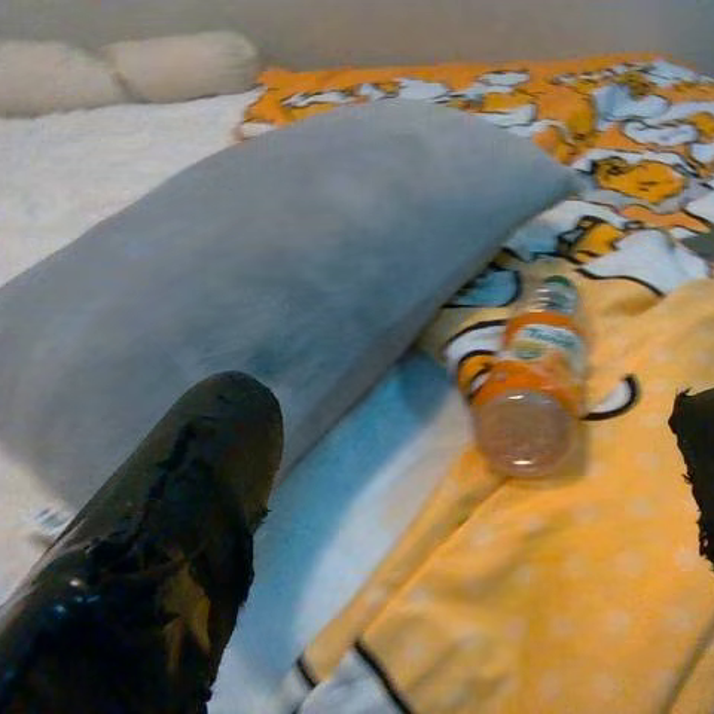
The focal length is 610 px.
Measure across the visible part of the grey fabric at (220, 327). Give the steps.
Real span: about 38.3 cm
Endpoints: (21, 457), (514, 137)
Span in pixels = sqrt((514 - 21)^2 + (457 - 137)^2) = 588 px
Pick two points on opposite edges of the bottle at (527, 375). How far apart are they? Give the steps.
Real span: about 5.3 cm
Endpoints: (490, 372), (582, 380)
Span in pixels = sqrt((582 - 490)^2 + (380 - 372)^2) = 92 px
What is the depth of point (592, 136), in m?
0.868
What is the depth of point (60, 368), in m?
0.293
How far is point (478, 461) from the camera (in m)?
0.334
